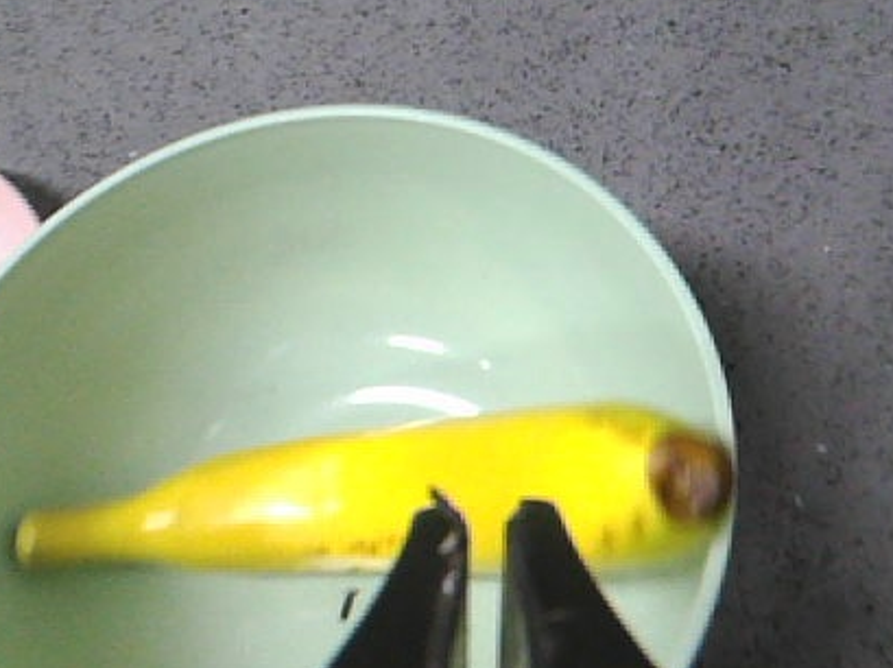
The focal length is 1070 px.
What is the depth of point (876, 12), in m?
0.400
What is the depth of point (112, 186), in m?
0.284
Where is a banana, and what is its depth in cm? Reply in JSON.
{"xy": [638, 483], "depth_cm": 20.6}
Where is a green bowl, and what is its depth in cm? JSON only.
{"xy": [326, 269], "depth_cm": 32.3}
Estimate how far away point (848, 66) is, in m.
0.389
